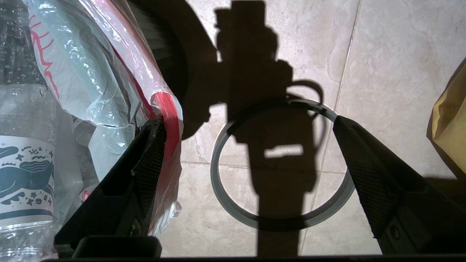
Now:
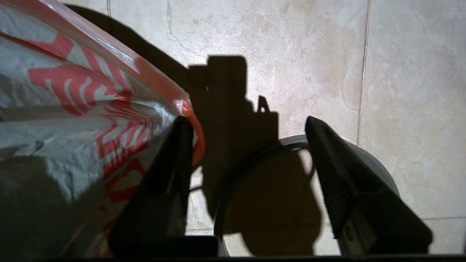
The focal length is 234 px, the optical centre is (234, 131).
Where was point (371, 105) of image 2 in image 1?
[351, 79]
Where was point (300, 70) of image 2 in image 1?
[294, 42]
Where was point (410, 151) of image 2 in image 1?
[378, 121]
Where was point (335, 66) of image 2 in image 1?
[325, 42]
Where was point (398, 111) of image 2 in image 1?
[373, 86]
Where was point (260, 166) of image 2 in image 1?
[252, 119]
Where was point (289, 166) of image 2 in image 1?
[275, 121]
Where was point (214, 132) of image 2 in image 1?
[218, 88]
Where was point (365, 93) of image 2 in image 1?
[347, 68]
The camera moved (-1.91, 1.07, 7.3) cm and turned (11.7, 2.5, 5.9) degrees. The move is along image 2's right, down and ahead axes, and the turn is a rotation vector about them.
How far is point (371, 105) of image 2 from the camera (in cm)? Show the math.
Same point in image 1: (351, 79)
Lens distortion: small
With the camera's turn undone = (351, 79) rotated by (-11.7, -2.5, -5.9) degrees = (332, 117)
Disparity in x = 332 - 371 = -39 px
Pixels from centre = 332 - 234 = 98 px
Depth = (focal length * move right - pixels from centre * move ahead) / disparity = (234 * (-1.91) - 98 * 7.3) / (-39) = (-446.94 - 715.4) / (-39) = -1162.34 / (-39) = 29.8 cm
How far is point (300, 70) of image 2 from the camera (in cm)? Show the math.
Same point in image 1: (294, 42)
Lens distortion: small
With the camera's turn undone = (294, 42) rotated by (-11.7, -2.5, -5.9) degrees = (274, 89)
Disparity in x = 274 - 300 = -26 px
Pixels from centre = 274 - 234 = 40 px
Depth = (focal length * move right - pixels from centre * move ahead) / disparity = (234 * (-1.91) - 40 * 7.3) / (-26) = (-446.94 - 292) / (-26) = -738.94 / (-26) = 28.4 cm
